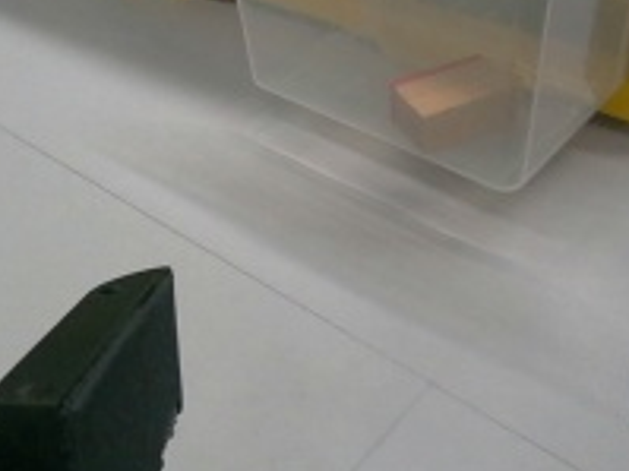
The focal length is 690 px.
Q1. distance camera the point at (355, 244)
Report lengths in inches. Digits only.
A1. 9

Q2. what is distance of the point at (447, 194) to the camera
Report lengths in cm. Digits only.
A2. 25

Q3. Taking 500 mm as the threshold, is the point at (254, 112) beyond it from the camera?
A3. no

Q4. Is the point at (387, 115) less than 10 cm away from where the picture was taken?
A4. no

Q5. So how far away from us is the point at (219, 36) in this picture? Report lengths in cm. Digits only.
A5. 35

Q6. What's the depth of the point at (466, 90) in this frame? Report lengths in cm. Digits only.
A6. 20

